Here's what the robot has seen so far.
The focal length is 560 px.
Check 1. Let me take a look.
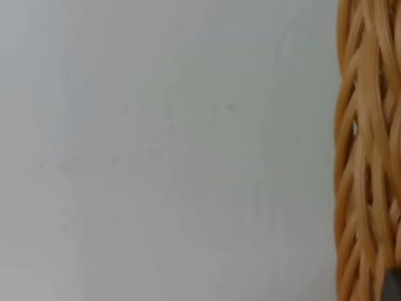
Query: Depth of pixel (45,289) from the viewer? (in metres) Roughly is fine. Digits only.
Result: 0.17
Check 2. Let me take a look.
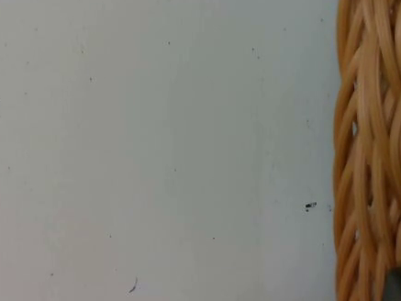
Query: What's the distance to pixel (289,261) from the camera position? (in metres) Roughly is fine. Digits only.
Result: 0.26
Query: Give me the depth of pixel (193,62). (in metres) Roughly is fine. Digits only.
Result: 0.23
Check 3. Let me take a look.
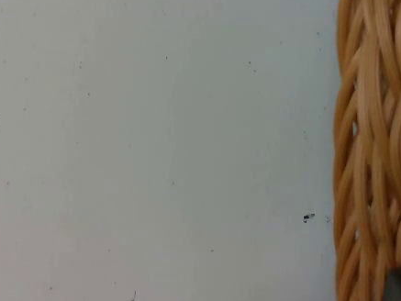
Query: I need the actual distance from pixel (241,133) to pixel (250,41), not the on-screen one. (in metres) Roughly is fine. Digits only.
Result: 0.04
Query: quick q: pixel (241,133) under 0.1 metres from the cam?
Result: no
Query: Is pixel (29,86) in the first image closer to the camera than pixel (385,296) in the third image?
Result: no
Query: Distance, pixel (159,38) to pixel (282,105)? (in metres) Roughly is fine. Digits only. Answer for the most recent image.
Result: 0.07
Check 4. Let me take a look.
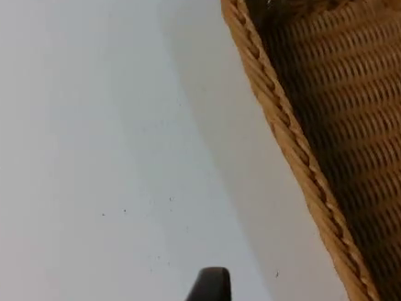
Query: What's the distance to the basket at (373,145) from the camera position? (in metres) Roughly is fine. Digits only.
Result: 0.41
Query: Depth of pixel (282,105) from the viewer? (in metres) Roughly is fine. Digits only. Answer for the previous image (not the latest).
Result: 0.26
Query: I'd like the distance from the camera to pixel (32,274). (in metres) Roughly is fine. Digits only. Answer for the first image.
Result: 0.17
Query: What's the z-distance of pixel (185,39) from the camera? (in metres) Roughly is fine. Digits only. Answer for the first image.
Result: 0.18
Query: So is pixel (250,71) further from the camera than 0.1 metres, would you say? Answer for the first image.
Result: yes
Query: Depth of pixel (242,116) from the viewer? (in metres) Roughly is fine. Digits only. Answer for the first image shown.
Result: 0.19
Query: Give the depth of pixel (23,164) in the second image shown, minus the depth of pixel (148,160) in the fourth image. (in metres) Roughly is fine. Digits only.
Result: -0.19
